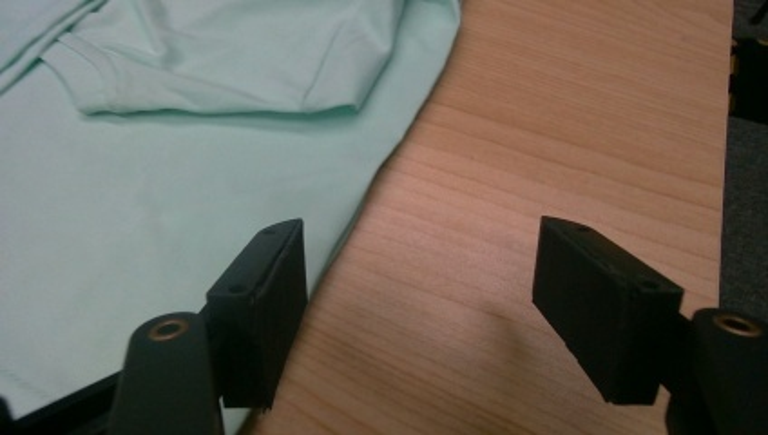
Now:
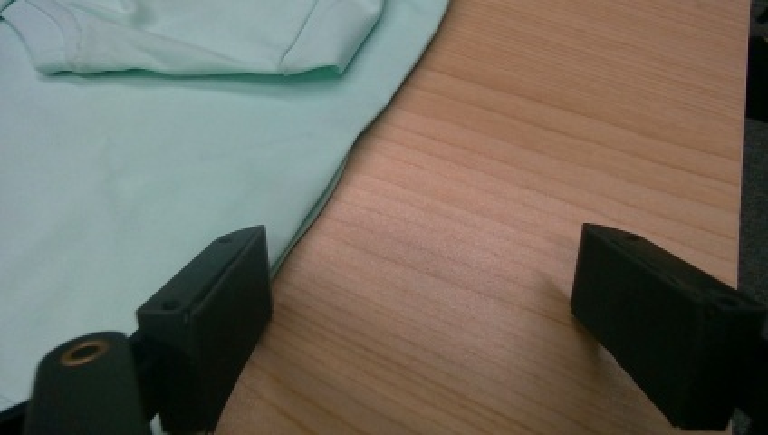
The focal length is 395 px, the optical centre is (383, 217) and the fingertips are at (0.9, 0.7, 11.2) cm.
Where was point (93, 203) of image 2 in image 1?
[138, 236]
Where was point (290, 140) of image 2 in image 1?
[315, 175]
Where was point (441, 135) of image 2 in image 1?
[451, 167]
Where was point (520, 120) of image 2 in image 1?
[522, 152]
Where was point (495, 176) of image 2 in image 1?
[501, 206]
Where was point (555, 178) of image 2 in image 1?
[554, 206]
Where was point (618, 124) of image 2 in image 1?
[611, 154]
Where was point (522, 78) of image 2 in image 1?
[523, 111]
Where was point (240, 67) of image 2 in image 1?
[266, 106]
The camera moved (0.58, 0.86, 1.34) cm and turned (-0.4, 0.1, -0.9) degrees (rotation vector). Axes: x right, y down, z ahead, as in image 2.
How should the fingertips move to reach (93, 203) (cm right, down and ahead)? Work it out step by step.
Same point in image 1: (138, 236)
Lens distortion: small
Corrected for the turn = (138, 236) rotated by (0.4, -0.1, 0.9) degrees = (137, 229)
Parallax in x = 137 − 93 = 44 px
Pixels from centre = 137 − 383 = -246 px
Depth = (focal length × move right − pixels from centre × move ahead) ÷ parallax = (395 × 0.58 − (-246) × 1.34) ÷ 44 = (229.1 − (-329.64)) ÷ 44 = 558.74 ÷ 44 = 12.7 cm
Right of the camera = (x − centre x) × depth ÷ focal length = (93 − 383) × 12.7 ÷ 395 = -9.3 cm
Down from the camera = (y − centre y) × depth ÷ focal length = (203 − 217) × 12.7 ÷ 395 = -0.5 cm
From the fingertips = (right, down, depth) − fingertips = (-9.3, -0.5, 12.7) − (0.9, 0.7, 11.2) = (-10.2, -1.2, 1.5) cm
Between the fingers? no
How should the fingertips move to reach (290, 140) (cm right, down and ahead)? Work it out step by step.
Same point in image 1: (315, 175)
Lens distortion: small
Corrected for the turn = (315, 175) rotated by (0.4, -0.1, 0.9) degrees = (315, 171)
Parallax in y = 171 − 140 = 31 px
Pixels from centre = 171 − 217 = -46 px
Depth = (focal length × move down − pixels from centre × move ahead) ÷ parallax = (395 × 0.86 − (-46) × 1.34) ÷ 31 = (339.7 − (-61.64)) ÷ 31 = 401.34 ÷ 31 = 12.9 cm
Right of the camera = (x − centre x) × depth ÷ focal length = (290 − 383) × 12.9 ÷ 395 = -3.0 cm
Down from the camera = (y − centre y) × depth ÷ focal length = (140 − 217) × 12.9 ÷ 395 = -2.5 cm
From the fingertips = (right, down, depth) − fingertips = (-3.0, -2.5, 12.9) − (0.9, 0.7, 11.2) = (-3.9, -3.2, 1.7) cm
Between the fingers? no
